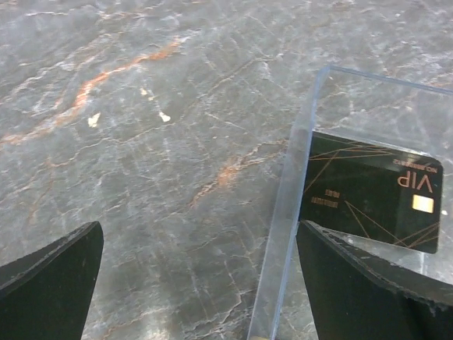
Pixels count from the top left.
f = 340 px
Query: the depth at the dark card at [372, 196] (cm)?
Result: Seen from the camera, the dark card at [372, 196] lies at a depth of 19.7 centimeters.
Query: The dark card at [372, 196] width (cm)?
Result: The width of the dark card at [372, 196] is 7.9 centimeters.
